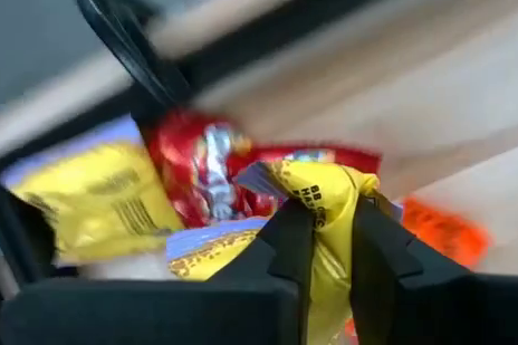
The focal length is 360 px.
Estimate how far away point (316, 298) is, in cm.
8.8
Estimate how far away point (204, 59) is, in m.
0.181
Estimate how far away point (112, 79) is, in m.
0.177
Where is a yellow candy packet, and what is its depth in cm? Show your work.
Pixel: (88, 181)
Edge pixels: (63, 143), (115, 255)
Size in pixels = sqrt((115 - 63)^2 + (255 - 143)^2) = 123 px
Real size ≈ 6.6 cm
Distance from the camera = focal length * real size / size in pixels = 360 * 6.6 / 123 = 19.3 cm
